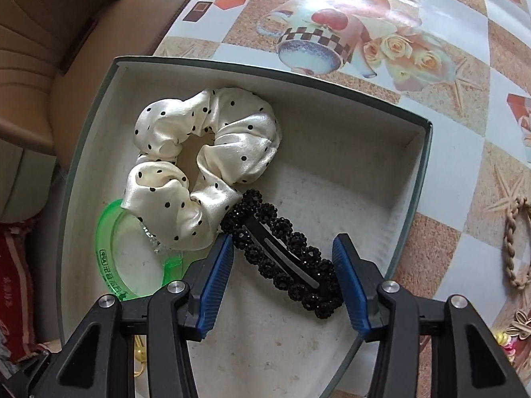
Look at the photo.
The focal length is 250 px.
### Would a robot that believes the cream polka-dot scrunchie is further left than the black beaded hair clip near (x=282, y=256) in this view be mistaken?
No.

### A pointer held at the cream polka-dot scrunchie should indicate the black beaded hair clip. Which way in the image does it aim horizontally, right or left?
Right.

